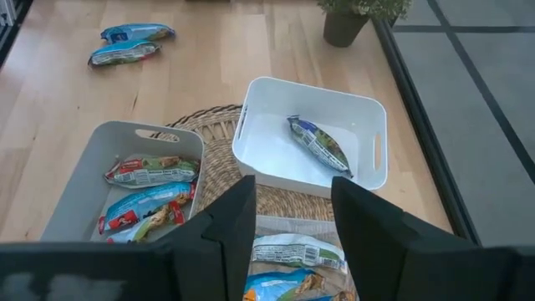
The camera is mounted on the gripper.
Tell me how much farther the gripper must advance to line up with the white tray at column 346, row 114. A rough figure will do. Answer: About 31 centimetres along the axis.
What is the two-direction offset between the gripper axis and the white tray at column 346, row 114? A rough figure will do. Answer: The gripper should go 11 centimetres to the right and 4 centimetres down.
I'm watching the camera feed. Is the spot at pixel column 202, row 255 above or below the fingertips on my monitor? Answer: In the camera image, the spot at pixel column 202, row 255 is below the fingertips.
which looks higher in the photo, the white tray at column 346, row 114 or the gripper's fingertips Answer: In the photo, the white tray at column 346, row 114 appears higher than the gripper's fingertips.
